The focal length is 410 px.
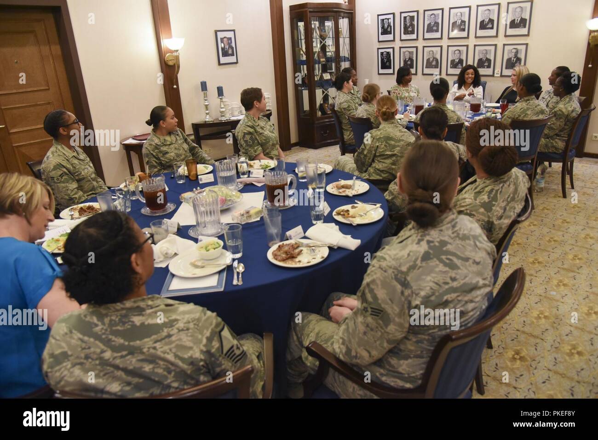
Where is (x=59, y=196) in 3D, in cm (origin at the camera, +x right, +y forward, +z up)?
(-170, 287, 17)

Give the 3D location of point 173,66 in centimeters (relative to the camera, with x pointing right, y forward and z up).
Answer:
(-163, 526, 199)

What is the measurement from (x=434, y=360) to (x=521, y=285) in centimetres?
38

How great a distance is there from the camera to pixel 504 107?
483 centimetres

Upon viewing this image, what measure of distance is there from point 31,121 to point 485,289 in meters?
4.95

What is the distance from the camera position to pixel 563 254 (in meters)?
3.26

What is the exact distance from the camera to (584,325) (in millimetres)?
2471

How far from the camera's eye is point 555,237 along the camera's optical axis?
3539 millimetres

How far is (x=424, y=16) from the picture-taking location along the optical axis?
6539 millimetres

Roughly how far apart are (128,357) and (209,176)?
6.48 ft

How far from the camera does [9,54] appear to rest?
4160 millimetres

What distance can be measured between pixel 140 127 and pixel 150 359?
473 centimetres

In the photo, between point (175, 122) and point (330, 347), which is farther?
point (175, 122)

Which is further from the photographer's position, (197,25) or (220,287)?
(197,25)

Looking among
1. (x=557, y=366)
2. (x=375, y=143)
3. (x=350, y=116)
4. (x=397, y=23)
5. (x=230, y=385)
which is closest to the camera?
(x=230, y=385)

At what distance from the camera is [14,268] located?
137 centimetres

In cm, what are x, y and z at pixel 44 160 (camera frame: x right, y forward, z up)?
(-182, 290, 42)

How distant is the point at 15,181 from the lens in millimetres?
1580

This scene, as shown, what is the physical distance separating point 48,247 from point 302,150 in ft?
17.4

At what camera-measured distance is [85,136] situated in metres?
4.72

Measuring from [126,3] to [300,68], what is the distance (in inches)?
112
